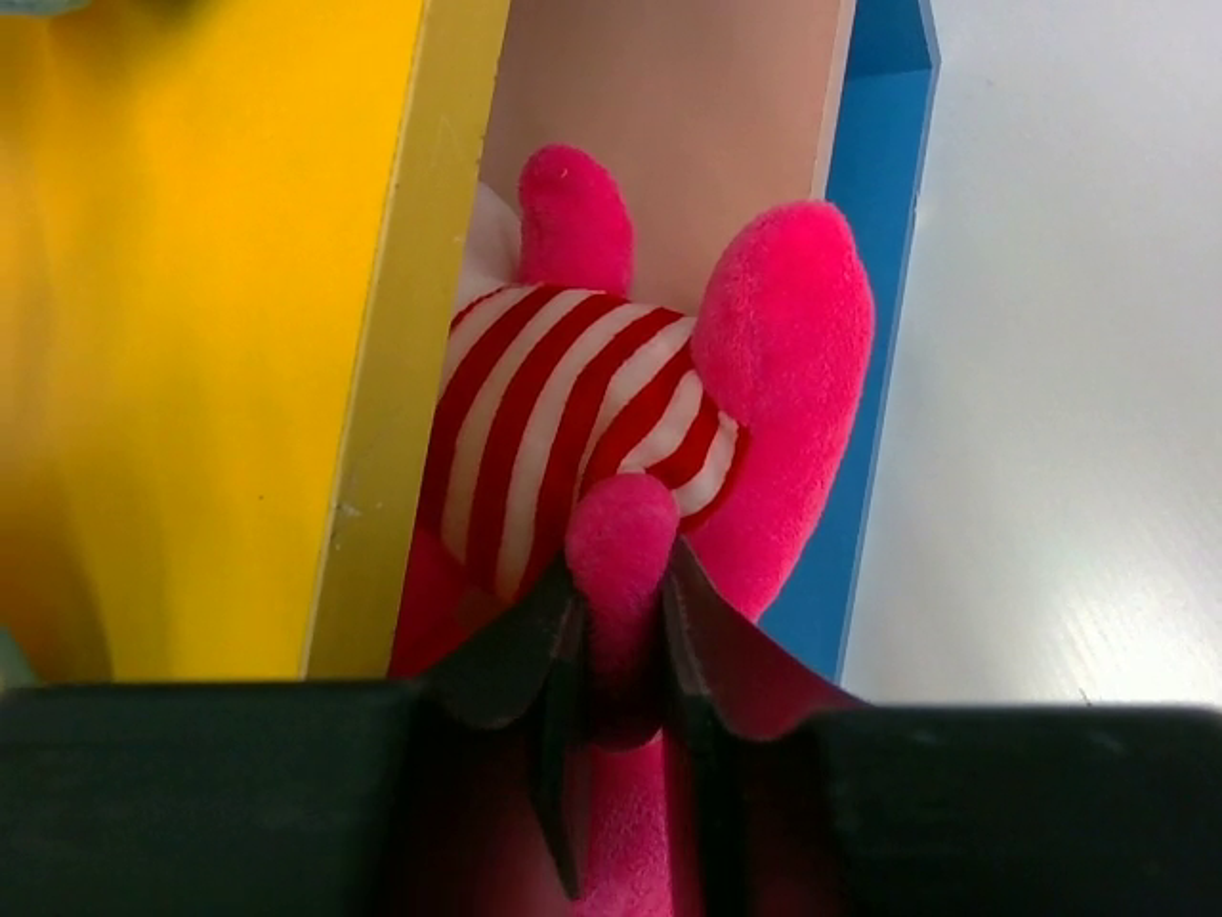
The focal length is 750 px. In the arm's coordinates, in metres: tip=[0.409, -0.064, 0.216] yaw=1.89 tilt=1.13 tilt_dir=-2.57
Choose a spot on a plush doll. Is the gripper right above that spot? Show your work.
Plush doll: at (573, 430)
Going straight down, the gripper lands at: (625, 555)
Offset right in the image ≈ -0.003 m
Offset up in the image ≈ 0.023 m
Image right, in the arm's axes = (cos(yaw), sin(yaw)) = (cos(1.89), sin(1.89)) = (-0.314, 0.949)
Image up, in the arm's axes = (-sin(yaw), cos(yaw)) = (-0.949, -0.314)
Move = offset right × image right + offset up × image up = -0.003 × (-0.314, 0.949) + 0.023 × (-0.949, -0.314) = (-0.021, -0.010) m
Goal = tip + move = (0.409, -0.064) + (-0.021, -0.010) = (0.388, -0.074) m
Length of the move = √((-0.021)² + (-0.010)²) = 0.023 m
Lined up (within 0.02 m)? 0.023 ≥ 0.02, so no
